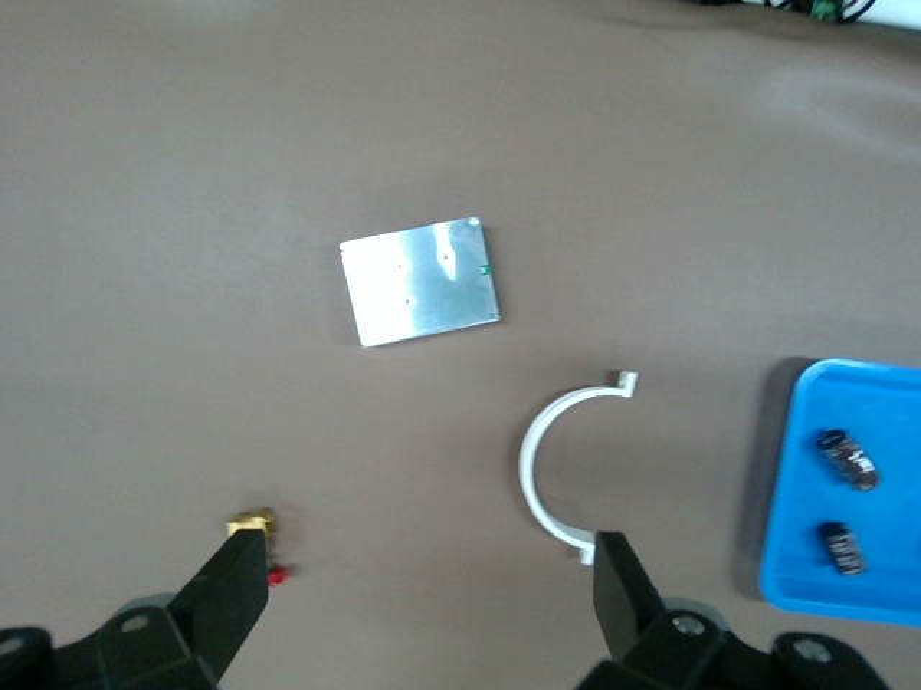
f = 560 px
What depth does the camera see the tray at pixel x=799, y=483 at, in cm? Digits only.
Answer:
58.4
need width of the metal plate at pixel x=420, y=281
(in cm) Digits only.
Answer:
13.3
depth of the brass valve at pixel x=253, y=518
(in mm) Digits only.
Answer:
549
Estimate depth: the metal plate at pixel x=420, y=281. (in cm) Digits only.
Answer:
51.8
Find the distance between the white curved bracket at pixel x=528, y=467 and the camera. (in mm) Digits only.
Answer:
551
